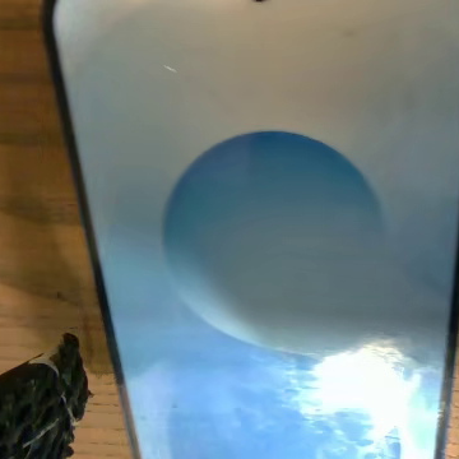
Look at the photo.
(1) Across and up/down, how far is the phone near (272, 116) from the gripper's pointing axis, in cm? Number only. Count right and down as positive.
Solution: (-0.2, -5.7)
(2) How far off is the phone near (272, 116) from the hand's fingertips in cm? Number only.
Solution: 5.8
